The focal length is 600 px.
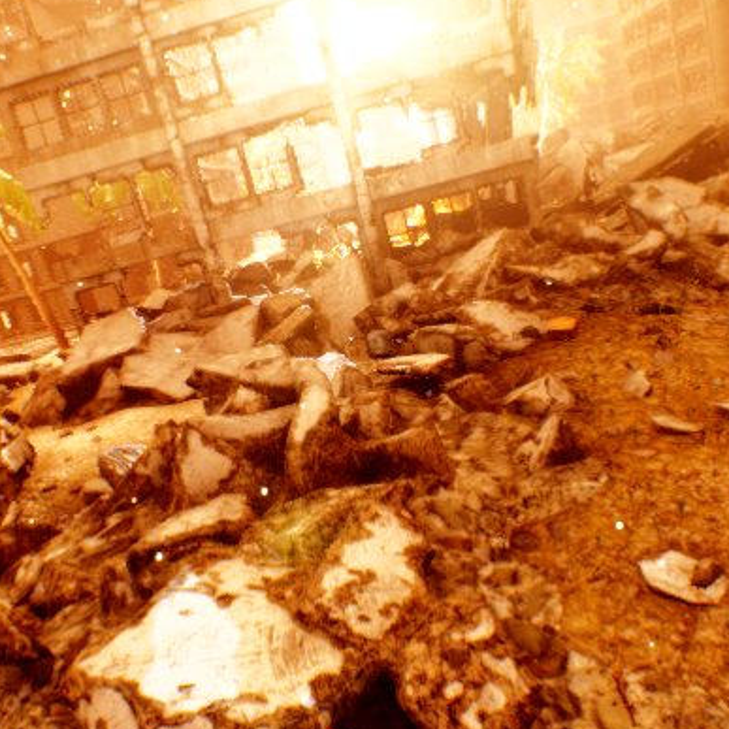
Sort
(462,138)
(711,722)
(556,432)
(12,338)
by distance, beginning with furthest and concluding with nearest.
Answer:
(12,338) > (462,138) > (556,432) > (711,722)

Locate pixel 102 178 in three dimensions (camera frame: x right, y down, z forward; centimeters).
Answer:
(-804, -573, 1756)

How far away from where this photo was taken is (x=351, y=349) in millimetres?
14099

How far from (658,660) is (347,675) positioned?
7.24 feet

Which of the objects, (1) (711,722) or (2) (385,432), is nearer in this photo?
(1) (711,722)

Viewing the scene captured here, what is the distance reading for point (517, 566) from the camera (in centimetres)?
576

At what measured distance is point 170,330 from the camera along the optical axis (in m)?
18.0

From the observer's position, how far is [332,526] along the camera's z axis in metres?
6.04

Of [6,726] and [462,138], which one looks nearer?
[6,726]

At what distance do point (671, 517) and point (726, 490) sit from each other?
2.07 feet

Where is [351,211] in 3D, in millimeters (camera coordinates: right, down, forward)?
(-443, -4644, 17886)

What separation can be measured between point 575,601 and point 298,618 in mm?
2275

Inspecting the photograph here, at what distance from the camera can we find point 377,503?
6.17 meters

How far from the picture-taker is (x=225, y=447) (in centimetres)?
735

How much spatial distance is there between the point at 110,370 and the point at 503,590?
1336 cm

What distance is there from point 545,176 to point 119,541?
27.0 meters

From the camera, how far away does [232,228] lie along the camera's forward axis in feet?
58.8

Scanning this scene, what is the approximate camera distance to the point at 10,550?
6.98 meters

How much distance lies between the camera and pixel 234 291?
20675 mm

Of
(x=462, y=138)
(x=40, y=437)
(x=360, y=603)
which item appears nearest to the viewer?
(x=360, y=603)

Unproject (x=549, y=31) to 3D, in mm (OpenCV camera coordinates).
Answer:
(14051, -25680, 45402)

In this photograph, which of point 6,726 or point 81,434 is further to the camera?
point 81,434

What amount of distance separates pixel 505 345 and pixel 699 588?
5.65 metres
